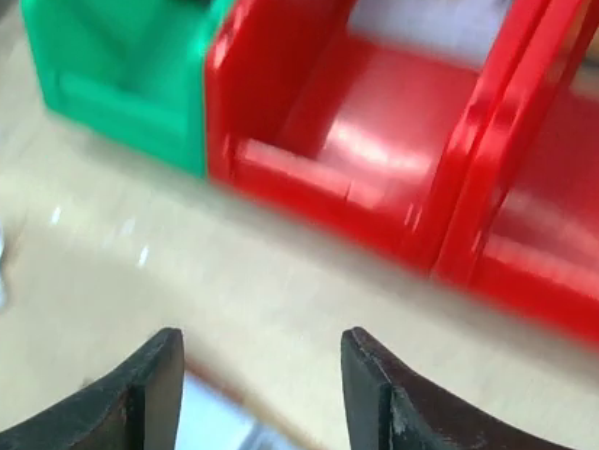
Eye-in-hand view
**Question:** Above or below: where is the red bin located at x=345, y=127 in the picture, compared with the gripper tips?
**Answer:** The red bin located at x=345, y=127 appears above the gripper tips in the picture.

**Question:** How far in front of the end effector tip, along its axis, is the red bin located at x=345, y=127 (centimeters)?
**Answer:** 17.0 centimeters.

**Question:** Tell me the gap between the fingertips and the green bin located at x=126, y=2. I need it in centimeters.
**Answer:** The gap is 27.3 centimeters.

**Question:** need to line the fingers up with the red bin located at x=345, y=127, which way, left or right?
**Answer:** It's right for the red bin located at x=345, y=127.

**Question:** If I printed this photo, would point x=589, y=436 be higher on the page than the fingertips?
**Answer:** No.

